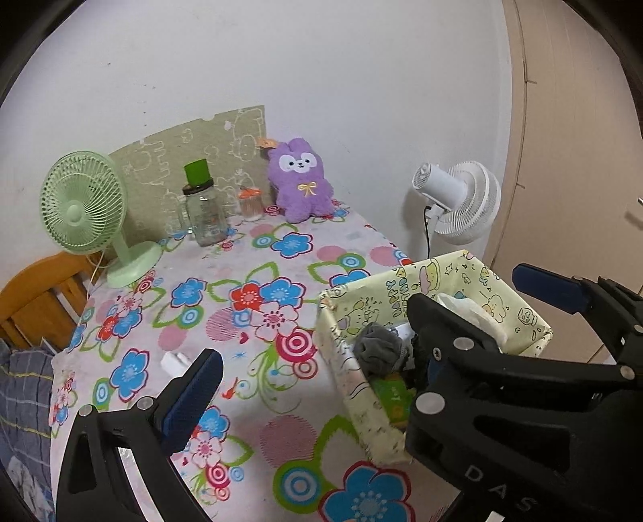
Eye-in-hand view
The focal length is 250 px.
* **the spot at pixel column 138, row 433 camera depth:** 2.0 inches
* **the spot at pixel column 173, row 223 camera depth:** 22.4 inches
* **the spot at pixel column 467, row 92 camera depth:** 23.9 inches
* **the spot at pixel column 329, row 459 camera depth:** 7.4 inches
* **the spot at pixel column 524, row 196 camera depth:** 30.8 inches
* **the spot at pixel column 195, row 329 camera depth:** 12.7 inches
